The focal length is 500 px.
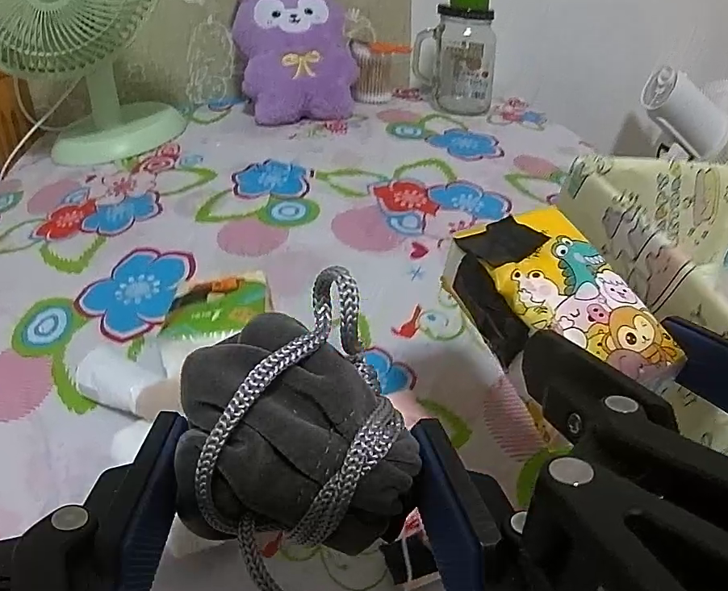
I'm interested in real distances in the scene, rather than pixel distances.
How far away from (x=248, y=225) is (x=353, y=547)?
0.307 metres

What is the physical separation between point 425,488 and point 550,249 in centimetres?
9.2

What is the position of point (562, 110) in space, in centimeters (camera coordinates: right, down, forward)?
(36.5, -32.5, 79.9)

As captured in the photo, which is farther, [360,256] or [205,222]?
[205,222]

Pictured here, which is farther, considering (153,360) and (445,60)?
(445,60)

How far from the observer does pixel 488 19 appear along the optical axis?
53.8 cm

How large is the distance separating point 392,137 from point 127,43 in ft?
0.994

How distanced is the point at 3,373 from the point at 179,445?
0.228m

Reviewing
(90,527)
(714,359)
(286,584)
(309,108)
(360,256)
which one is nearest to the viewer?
(90,527)

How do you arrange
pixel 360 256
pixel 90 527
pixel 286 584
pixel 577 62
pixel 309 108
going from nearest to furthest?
pixel 90 527
pixel 286 584
pixel 360 256
pixel 309 108
pixel 577 62

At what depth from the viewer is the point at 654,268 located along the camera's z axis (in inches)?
7.58

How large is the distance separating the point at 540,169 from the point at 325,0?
0.341m

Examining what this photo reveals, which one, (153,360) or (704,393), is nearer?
(704,393)

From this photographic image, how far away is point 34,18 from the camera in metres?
0.334

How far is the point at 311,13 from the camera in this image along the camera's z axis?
0.537 metres

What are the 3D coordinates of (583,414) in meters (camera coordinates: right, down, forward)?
(0.047, 0.025, 0.096)

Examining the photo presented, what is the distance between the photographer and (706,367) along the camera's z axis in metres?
0.122

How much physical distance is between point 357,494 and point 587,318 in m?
0.084

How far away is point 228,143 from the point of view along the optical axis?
1.688ft

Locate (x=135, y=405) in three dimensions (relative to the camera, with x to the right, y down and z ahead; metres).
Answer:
(-0.101, 0.050, 0.203)

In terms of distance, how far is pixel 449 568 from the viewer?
0.082 meters

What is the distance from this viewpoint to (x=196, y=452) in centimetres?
9.7

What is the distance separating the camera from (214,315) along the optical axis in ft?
0.779
